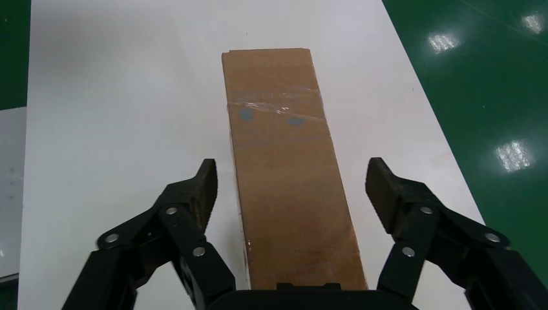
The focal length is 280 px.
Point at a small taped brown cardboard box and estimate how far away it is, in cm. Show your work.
Location: (301, 245)
Endpoints: (236, 178), (337, 164)
Span in pixels = √((337 − 236)² + (178 − 164)²) = 102 px
Actual span ≈ 5.9 cm
Depth = focal length × actual span ÷ span in pixels = 280 × 5.9 ÷ 102 = 16.2 cm
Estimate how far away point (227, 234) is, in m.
0.31
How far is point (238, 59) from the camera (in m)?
0.19
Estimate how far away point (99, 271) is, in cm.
8.1
